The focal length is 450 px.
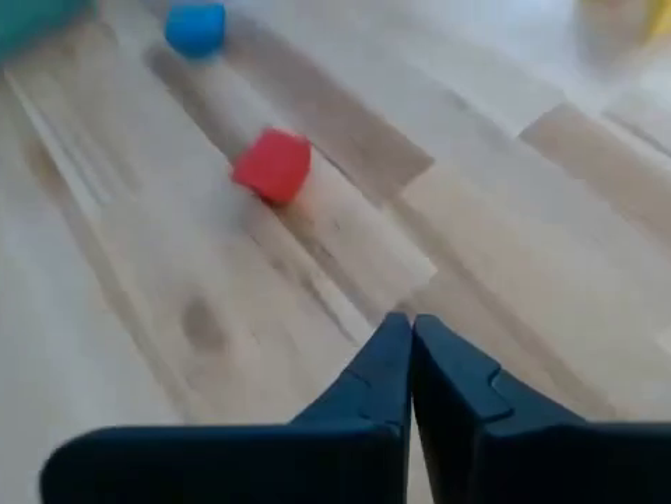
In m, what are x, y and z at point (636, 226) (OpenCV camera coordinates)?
(0.148, -0.013, 0.211)

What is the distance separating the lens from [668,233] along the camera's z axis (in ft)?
0.677

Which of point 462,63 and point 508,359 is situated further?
point 462,63

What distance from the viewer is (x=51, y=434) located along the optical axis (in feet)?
0.748

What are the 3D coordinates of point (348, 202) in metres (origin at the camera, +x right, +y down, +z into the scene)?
(0.008, -0.028, 0.254)

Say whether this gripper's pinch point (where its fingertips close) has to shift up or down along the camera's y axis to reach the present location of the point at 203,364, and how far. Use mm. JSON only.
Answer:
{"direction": "down", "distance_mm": 36}

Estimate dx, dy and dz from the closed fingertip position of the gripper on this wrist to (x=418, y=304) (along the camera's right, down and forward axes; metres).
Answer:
(0.021, 0.007, 0.110)

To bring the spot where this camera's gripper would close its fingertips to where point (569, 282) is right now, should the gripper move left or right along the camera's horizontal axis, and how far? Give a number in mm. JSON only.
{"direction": "right", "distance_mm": 91}

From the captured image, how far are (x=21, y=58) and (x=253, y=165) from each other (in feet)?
0.889

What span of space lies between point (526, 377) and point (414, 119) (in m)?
0.159

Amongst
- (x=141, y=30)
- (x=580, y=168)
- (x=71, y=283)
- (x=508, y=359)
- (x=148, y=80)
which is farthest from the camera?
(x=141, y=30)

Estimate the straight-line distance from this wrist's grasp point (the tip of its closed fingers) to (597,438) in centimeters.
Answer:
7.4

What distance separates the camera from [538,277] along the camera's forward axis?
211mm

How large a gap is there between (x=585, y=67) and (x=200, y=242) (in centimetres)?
24.9

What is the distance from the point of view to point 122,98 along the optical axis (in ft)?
1.102

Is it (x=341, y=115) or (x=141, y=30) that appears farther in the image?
(x=141, y=30)

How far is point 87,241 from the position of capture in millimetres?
280

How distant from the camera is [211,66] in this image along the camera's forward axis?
33.2 centimetres

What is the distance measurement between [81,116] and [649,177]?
14.32 inches

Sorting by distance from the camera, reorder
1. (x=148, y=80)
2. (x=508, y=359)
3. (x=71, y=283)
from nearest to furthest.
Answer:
1. (x=508, y=359)
2. (x=71, y=283)
3. (x=148, y=80)

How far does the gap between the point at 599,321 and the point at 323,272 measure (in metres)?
0.133

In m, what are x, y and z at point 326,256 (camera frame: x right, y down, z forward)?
(-0.004, 0.003, 0.241)

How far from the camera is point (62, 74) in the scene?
14.33 inches

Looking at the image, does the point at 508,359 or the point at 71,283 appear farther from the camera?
the point at 71,283

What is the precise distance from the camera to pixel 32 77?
1.213ft

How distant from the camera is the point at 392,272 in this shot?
0.752 ft

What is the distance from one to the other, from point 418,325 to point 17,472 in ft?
0.740
